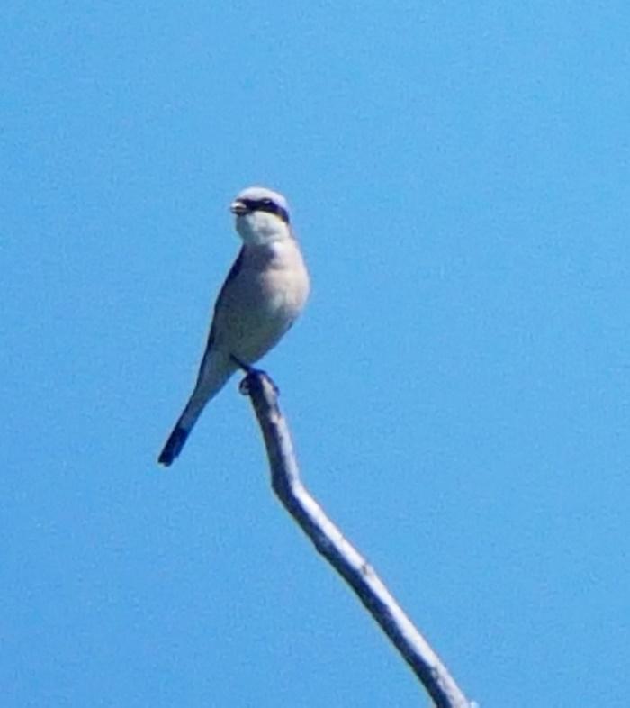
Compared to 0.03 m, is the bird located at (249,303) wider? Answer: yep
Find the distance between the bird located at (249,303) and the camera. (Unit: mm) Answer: roughly 1409 mm
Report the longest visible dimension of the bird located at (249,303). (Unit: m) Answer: roughly 0.163 m
